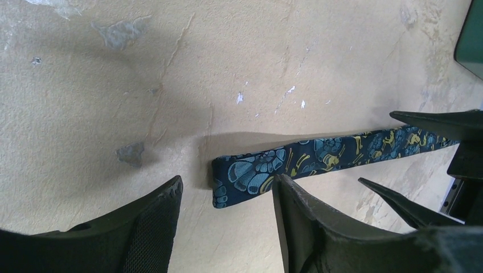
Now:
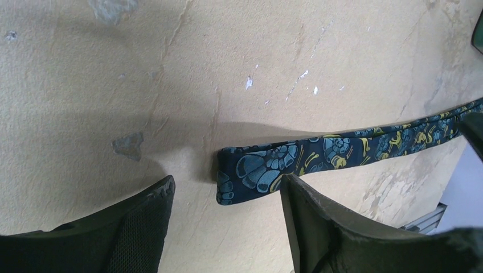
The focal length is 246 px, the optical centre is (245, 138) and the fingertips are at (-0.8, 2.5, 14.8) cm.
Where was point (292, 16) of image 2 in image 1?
[277, 39]
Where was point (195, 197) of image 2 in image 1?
[191, 203]
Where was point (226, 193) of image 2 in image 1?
[220, 197]
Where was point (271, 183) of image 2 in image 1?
[261, 185]
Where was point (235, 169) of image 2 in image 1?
[227, 175]
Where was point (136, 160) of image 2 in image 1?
[138, 167]
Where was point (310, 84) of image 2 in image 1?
[297, 98]
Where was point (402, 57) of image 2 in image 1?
[386, 73]
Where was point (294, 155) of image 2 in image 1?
[282, 158]
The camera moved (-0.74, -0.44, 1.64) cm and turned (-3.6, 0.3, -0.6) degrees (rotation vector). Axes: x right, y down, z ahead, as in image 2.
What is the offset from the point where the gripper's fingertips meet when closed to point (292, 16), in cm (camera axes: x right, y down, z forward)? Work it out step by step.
In image 1: (277, 39)
Lens distortion: small, but there's too little parallax to triangulate reliably
Depth ≈ 16.9 cm
Right of the camera = (x - centre x) * depth / focal length = (292 - 245) * 16.9 / 246 = 3.2 cm
Down from the camera = (y - centre y) * depth / focal length = (16 - 138) * 16.9 / 246 = -8.4 cm
From the fingertips = (right, down, depth) - fingertips = (3.2, -8.4, 16.9) - (-0.8, 2.5, 14.8) = (4.0, -10.9, 2.1) cm
Between the fingers? no
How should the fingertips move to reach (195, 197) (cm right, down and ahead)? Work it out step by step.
In image 1: (191, 203)
Lens distortion: small
With the camera's turn undone = (191, 203) rotated by (3.6, -0.3, 0.6) degrees = (190, 186)
Parallax in y = 186 - 197 = -11 px
Pixels from centre = 186 - 138 = 48 px
Depth = (focal length * move down - pixels from centre * move ahead) / parallax = (246 * (-0.44) - 48 * 1.64) / (-11) = (-108.24 - 78.72) / (-11) = -186.96 / (-11) = 17.0 cm
Right of the camera = (x - centre x) * depth / focal length = (195 - 245) * 17.0 / 246 = -3.5 cm
Down from the camera = (y - centre y) * depth / focal length = (197 - 138) * 17.0 / 246 = 4.1 cm
From the fingertips = (right, down, depth) - fingertips = (-3.5, 4.1, 17.0) - (-0.8, 2.5, 14.8) = (-2.7, 1.6, 2.2) cm
Between the fingers? no
